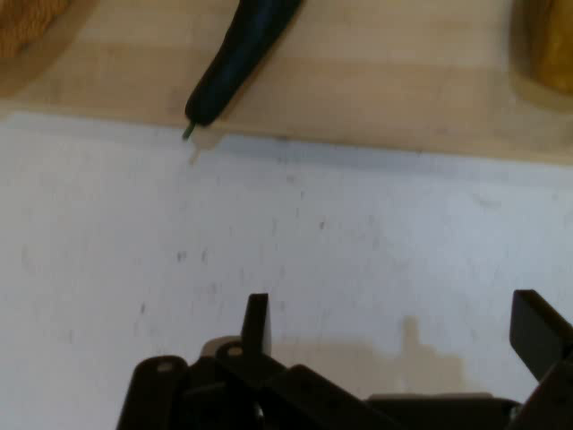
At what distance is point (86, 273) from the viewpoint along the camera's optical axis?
35.0cm

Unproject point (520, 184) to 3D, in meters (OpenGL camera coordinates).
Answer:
(0.135, 0.017, -0.315)

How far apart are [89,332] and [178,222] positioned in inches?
3.45

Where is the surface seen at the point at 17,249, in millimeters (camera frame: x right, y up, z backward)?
(-178, -23, -362)

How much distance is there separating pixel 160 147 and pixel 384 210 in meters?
0.15

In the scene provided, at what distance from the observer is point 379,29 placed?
0.34 meters

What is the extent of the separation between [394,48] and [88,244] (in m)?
0.23

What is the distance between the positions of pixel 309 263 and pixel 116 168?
14.4 cm

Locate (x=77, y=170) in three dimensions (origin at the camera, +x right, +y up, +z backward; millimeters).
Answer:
(-140, 29, -365)

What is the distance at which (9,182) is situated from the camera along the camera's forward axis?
0.37m

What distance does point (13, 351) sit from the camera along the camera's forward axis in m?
0.35

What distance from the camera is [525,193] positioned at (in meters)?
0.31

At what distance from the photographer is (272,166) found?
0.34 m

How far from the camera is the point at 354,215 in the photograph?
0.33 metres

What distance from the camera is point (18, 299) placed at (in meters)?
0.35

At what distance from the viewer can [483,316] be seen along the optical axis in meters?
0.30

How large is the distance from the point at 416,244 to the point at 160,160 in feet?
0.56

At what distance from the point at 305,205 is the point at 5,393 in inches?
8.73
